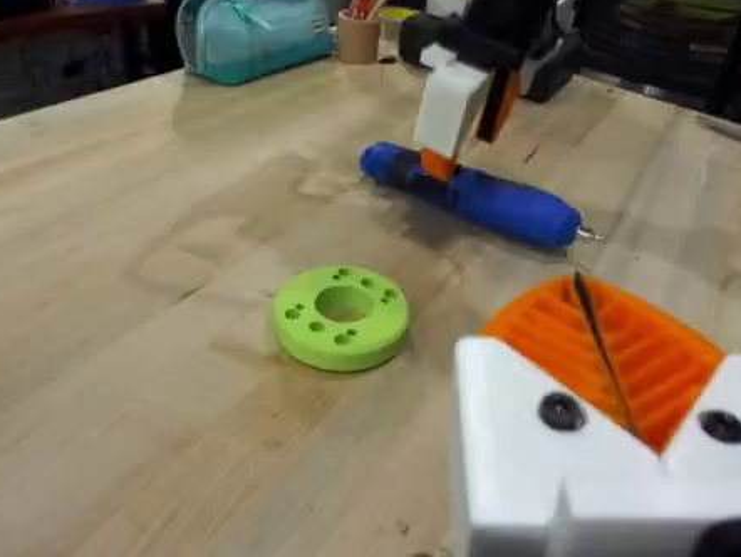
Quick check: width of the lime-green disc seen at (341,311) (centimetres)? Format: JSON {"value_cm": 8.6}
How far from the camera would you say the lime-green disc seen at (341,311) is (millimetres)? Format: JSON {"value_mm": 423}
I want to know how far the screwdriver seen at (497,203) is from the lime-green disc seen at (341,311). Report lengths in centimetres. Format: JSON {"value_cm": 17.6}
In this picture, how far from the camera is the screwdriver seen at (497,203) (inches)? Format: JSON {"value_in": 20.5}
